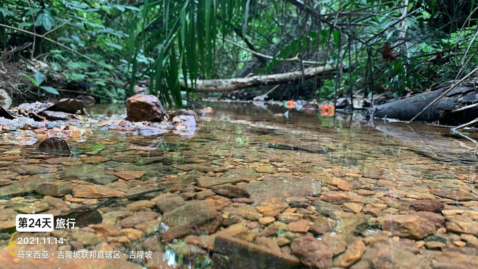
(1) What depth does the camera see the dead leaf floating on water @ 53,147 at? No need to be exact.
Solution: 3ft
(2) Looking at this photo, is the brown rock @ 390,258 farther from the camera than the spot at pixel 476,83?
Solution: No
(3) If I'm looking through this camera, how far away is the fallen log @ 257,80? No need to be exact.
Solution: 12ft
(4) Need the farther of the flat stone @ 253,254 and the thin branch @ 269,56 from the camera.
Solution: The thin branch
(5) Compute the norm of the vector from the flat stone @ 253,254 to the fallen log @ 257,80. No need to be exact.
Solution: 11ft
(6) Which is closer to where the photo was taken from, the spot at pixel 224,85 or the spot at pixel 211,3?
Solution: The spot at pixel 211,3
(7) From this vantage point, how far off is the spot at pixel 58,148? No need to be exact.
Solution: 3ft
